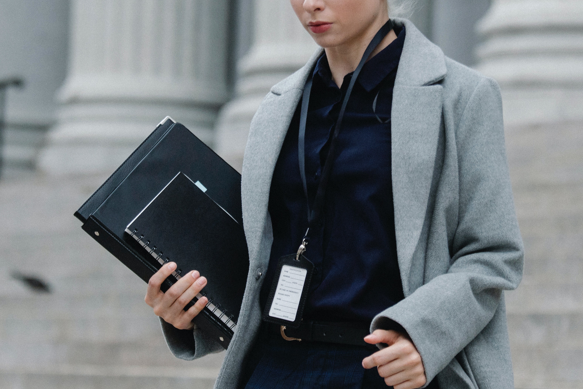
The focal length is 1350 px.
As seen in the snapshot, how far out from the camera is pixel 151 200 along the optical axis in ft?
7.62

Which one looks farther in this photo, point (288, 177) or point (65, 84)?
point (65, 84)

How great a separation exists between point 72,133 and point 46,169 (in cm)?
56

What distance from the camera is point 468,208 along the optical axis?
7.33ft

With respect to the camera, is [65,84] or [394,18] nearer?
[394,18]

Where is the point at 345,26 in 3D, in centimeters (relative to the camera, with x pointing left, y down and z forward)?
(-9, -28, 224)

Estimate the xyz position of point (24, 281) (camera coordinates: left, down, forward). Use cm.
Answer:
(167, 54, 859)

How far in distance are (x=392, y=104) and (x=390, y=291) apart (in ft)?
1.02

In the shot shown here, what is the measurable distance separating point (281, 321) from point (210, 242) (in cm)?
27

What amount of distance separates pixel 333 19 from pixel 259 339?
0.55 meters

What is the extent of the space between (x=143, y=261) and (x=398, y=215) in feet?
1.47

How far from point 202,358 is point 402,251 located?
4.43 m

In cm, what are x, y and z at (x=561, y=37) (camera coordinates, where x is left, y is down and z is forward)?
(-202, -118, 1012)

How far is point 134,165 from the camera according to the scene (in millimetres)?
2331

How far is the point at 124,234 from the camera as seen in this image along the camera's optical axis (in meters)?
2.28

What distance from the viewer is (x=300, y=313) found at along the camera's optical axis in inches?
84.5

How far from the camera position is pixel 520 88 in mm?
10107

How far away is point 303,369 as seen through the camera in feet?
7.08

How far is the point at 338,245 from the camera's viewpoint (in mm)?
2198

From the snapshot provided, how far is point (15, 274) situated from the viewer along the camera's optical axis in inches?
334
